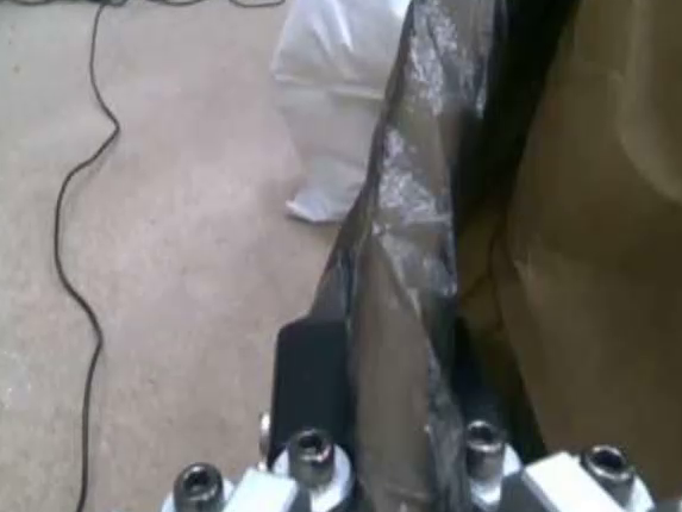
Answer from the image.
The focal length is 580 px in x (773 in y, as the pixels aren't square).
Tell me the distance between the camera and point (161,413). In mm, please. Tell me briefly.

In camera coordinates, point (161,413) has a depth of 699 millimeters.

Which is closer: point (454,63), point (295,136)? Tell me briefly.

Depth-wise, of point (454,63) and point (295,136), the nearer is point (454,63).

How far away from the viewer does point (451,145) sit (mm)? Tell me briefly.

The camera depth at point (451,145) is 125 millimeters.

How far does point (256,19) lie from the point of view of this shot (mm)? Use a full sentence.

Seen from the camera, point (256,19) lies at a depth of 1620 millimeters.

